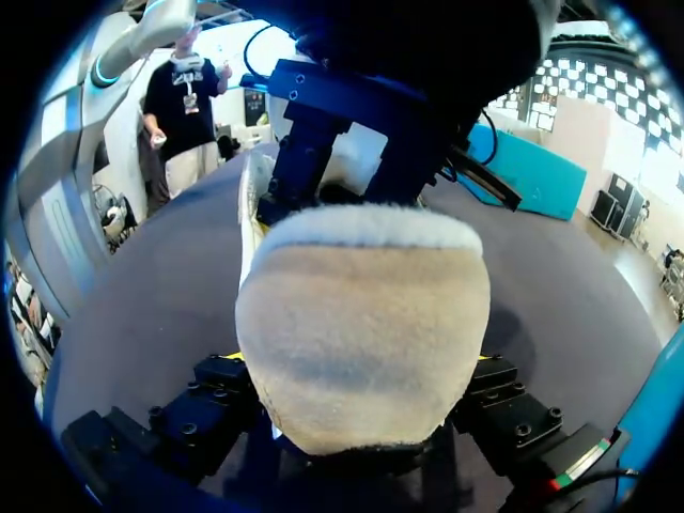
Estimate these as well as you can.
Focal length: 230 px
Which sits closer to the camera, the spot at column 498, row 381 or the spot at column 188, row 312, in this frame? The spot at column 498, row 381.
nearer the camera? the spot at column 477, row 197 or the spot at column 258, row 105 The spot at column 477, row 197.
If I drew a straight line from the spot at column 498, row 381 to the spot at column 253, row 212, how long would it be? 0.13 m.
